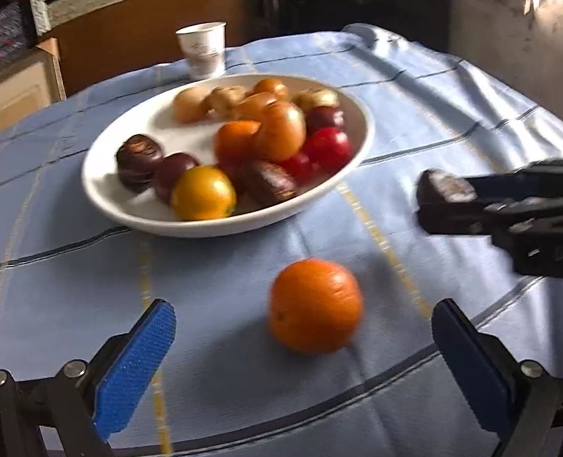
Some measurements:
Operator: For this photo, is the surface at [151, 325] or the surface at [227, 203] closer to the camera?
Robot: The nearer one is the surface at [151, 325].
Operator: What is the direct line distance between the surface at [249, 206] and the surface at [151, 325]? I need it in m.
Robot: My estimate is 0.12 metres.
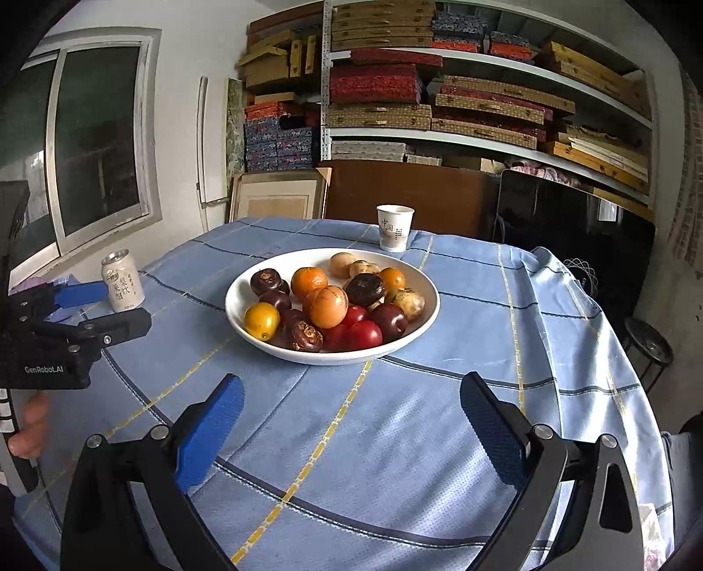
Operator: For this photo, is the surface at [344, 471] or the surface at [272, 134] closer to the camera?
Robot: The nearer one is the surface at [344, 471].
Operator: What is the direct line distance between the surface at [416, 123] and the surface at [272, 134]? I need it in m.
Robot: My estimate is 0.89 metres.
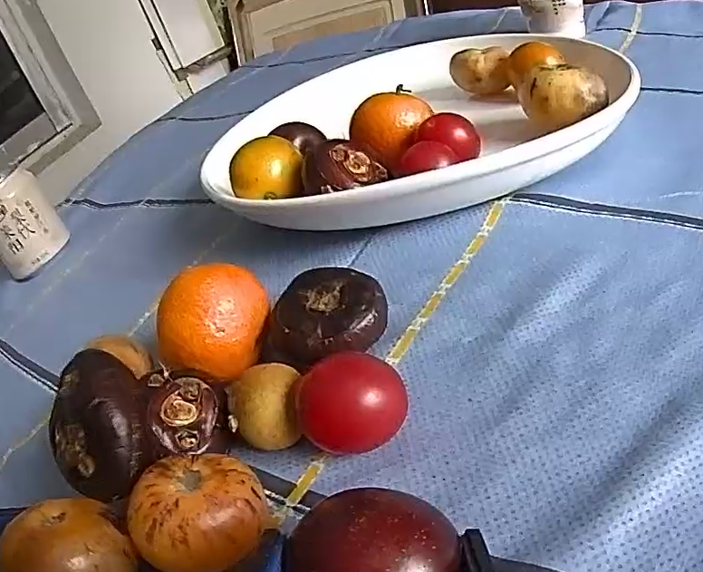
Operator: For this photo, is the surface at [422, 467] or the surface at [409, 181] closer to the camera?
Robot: The nearer one is the surface at [422, 467].
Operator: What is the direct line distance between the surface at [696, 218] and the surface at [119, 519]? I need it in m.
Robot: My estimate is 0.24 metres.
